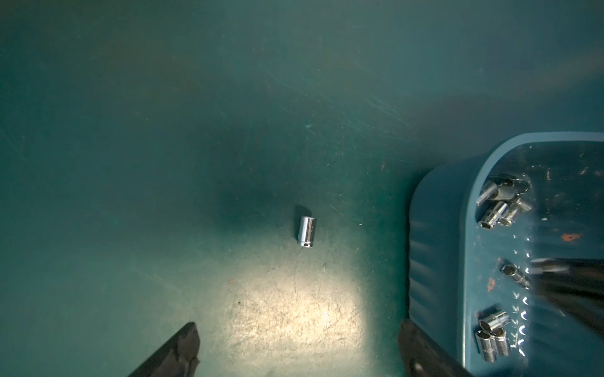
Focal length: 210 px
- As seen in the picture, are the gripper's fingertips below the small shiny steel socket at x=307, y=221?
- Yes.
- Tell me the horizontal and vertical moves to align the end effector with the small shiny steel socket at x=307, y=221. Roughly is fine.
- Needs 6 millimeters to the right and 2 millimeters up to point at the small shiny steel socket at x=307, y=221.
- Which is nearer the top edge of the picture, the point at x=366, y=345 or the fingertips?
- The fingertips are closer to the top edge than the point at x=366, y=345.
